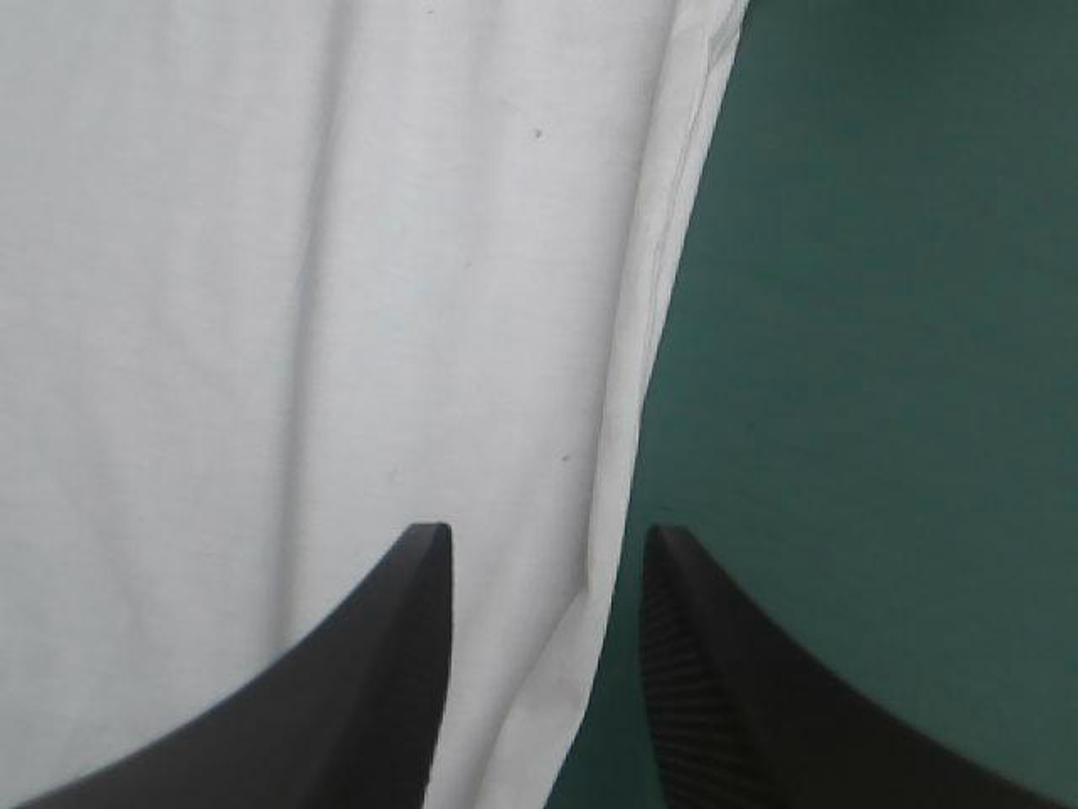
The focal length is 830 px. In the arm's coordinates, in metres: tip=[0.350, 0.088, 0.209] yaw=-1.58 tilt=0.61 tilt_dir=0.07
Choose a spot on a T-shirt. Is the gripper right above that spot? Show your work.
T-shirt: at (304, 304)
Going straight down, the gripper lands at: (562, 581)
Error right in the image ≈ -0.087 m
Error up in the image ≈ 0.087 m
Image right, in the arm's axes = (cos(yaw), sin(yaw)) = (cos(-1.58), sin(-1.58)) = (-0.009, -1.000)
Image up, in the arm's axes = (-sin(yaw), cos(yaw)) = (1.000, -0.009)
Move = error right × image right + error up × image up = -0.087 × (-0.009, -1.000) + 0.087 × (1.000, -0.009) = (0.088, 0.086) m
Goal = tip + move = (0.350, 0.088) + (0.088, 0.086) = (0.438, 0.174) m
Length of the move = √(0.088² + 0.086²) = 0.123 m
Lined up (within 0.02 m)? 0.123 ≥ 0.02, so no
